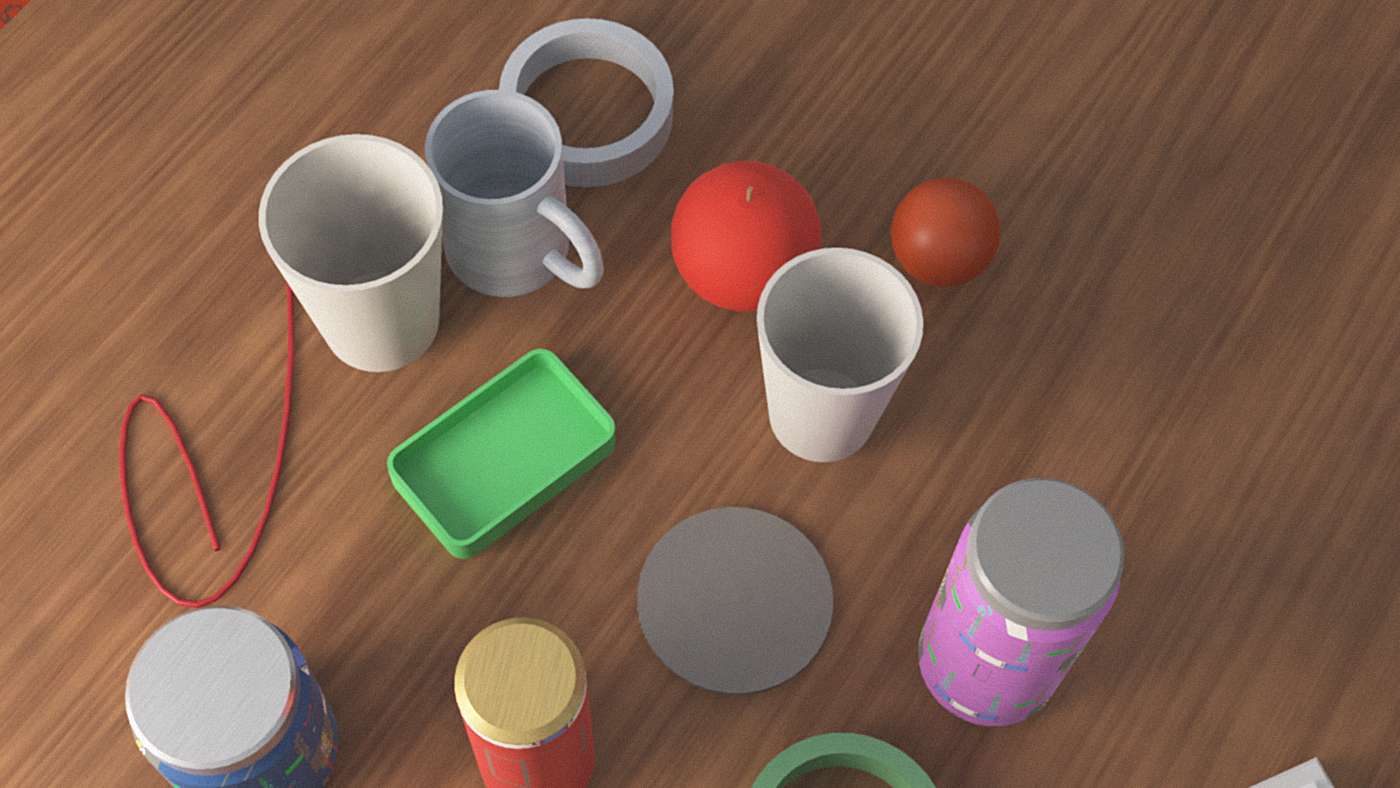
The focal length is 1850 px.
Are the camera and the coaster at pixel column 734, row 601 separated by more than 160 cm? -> nope
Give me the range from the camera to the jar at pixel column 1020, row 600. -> The z-distance from the camera to the jar at pixel column 1020, row 600 is 74.6 cm.
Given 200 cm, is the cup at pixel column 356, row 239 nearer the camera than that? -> yep
